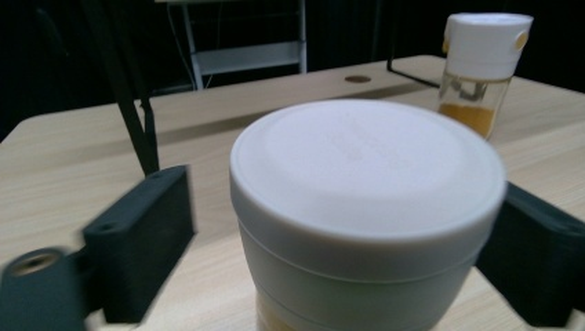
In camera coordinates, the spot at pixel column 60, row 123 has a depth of 18.6 inches.
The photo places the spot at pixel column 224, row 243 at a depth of 9.8 inches.
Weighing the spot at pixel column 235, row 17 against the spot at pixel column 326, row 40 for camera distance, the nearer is the spot at pixel column 235, row 17.
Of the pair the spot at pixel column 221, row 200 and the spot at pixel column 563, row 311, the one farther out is the spot at pixel column 221, row 200.
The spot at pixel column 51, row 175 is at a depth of 13.7 inches.
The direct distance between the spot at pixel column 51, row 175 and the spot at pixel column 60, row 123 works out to 6.7 inches.
